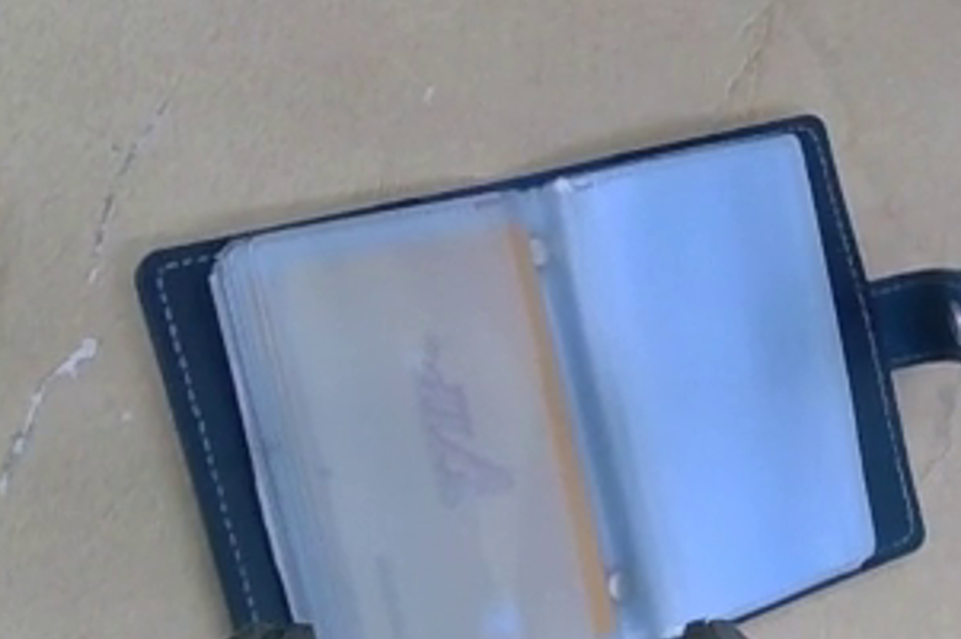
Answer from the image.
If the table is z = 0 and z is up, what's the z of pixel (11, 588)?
0.0 cm.

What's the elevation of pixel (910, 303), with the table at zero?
1.8 cm.

